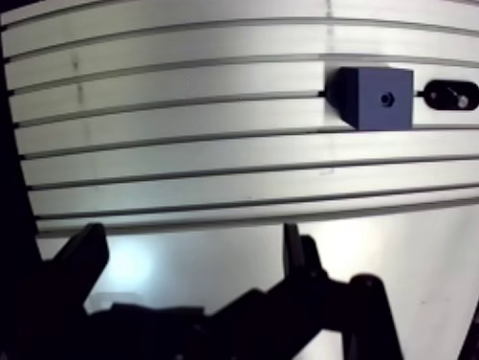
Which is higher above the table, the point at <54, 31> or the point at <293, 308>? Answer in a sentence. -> It's the point at <293, 308>.
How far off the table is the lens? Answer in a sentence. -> The camera is at 0.484 metres.
